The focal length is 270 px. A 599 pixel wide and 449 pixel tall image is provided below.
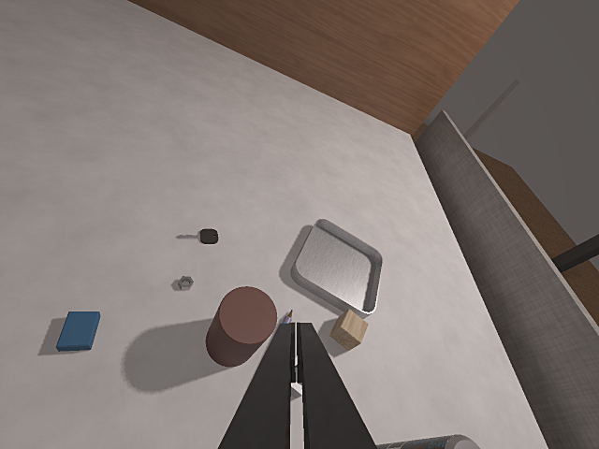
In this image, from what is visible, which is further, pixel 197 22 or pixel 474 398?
pixel 197 22

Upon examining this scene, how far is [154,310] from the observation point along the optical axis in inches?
12.89

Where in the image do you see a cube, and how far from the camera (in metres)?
[349, 330], 0.375 metres

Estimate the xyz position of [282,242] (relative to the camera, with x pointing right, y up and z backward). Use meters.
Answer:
(-0.030, -0.032, -0.474)

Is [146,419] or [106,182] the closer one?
[146,419]

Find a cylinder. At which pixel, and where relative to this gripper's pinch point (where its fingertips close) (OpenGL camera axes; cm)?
[241, 325], offset (-5.6, -4.4, -12.6)

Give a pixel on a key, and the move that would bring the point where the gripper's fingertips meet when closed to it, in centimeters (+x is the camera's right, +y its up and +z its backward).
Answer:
[204,236], offset (-14.2, 4.0, -26.8)

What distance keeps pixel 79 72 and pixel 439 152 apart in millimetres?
1036

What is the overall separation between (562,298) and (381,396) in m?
0.414

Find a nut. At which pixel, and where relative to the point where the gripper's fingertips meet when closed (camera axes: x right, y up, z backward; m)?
(185, 279), offset (-0.147, -0.014, -0.213)

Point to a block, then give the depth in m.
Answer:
[79,331], 0.274 m

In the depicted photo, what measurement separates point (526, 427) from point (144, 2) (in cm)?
137.8

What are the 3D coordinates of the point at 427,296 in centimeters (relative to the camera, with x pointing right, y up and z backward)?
(24.8, -14.1, -53.3)

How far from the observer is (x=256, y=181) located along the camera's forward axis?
551 mm

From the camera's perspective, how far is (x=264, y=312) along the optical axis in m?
0.292

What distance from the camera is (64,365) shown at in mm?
265

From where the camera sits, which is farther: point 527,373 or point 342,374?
point 527,373

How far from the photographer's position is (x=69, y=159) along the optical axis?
16.21 inches

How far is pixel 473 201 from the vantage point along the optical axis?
77.3 cm

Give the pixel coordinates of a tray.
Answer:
[339,268]

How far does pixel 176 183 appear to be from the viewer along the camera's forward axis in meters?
0.464

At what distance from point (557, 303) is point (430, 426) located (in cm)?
36.1

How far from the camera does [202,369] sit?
0.309m
